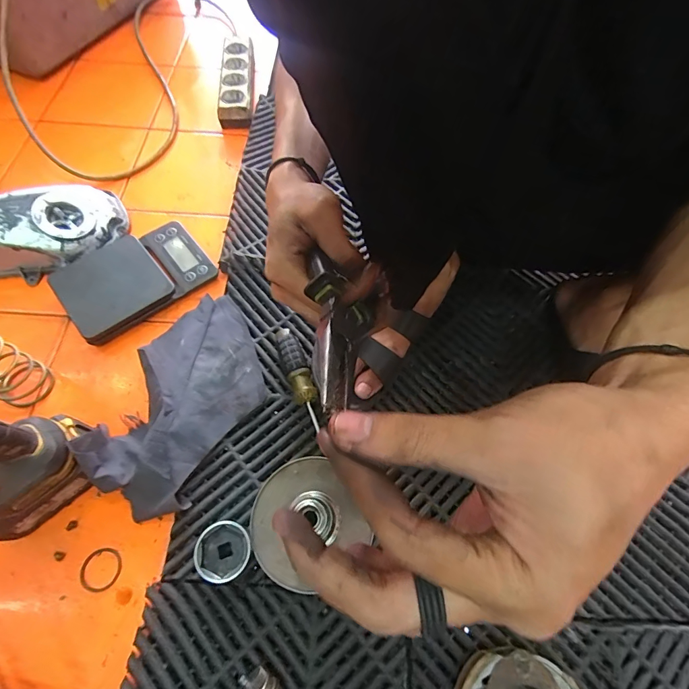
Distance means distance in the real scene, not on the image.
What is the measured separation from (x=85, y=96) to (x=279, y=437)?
782 mm

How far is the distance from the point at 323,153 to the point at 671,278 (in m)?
0.286

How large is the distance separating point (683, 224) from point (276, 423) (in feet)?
1.381

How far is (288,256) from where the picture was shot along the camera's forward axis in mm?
255

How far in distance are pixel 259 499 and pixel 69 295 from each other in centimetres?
36.5

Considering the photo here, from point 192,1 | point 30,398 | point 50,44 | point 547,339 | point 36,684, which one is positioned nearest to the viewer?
point 36,684

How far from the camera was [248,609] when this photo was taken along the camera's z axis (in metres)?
0.391

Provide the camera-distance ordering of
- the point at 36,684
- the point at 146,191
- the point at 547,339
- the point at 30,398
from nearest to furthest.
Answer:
1. the point at 36,684
2. the point at 30,398
3. the point at 547,339
4. the point at 146,191

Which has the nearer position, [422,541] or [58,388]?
[422,541]

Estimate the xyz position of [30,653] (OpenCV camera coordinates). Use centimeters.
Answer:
(-29.6, 29.1, 36.1)

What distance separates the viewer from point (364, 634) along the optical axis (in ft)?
1.220

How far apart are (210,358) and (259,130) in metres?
0.449

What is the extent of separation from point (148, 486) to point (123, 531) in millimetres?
57

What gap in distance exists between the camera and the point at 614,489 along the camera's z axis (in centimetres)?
12.4

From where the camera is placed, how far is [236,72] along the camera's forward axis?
71.4 cm

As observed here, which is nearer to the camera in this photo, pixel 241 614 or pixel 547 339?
pixel 241 614

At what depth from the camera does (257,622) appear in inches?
15.22

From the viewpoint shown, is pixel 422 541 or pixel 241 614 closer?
pixel 422 541

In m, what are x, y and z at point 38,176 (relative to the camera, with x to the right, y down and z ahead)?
(-0.518, -0.284, 0.649)

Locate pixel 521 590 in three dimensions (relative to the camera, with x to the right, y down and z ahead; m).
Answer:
(0.054, 0.076, 0.118)

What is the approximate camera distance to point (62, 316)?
52.2 cm

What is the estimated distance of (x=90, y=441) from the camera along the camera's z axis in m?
0.398

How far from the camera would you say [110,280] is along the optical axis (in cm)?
52.1
